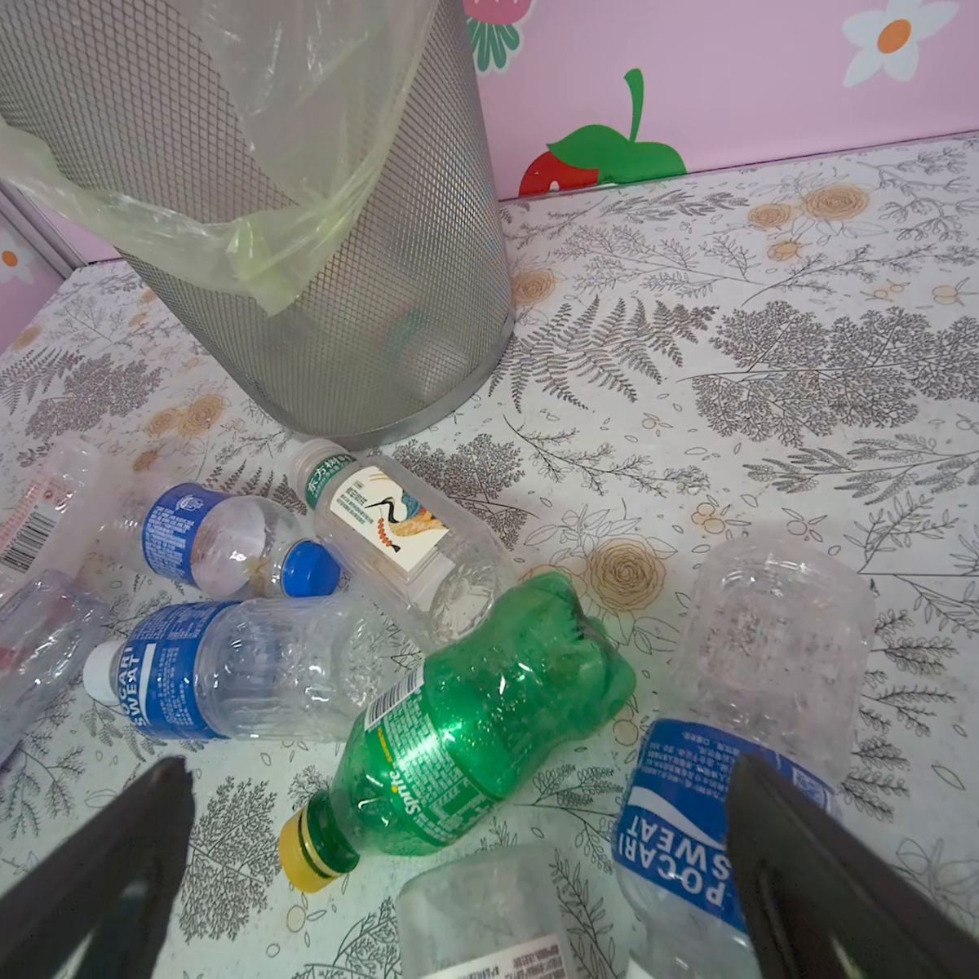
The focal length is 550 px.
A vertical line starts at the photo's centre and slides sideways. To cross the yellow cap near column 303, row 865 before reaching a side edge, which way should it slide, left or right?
Left.
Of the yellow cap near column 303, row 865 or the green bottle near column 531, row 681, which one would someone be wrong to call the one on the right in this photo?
The yellow cap.
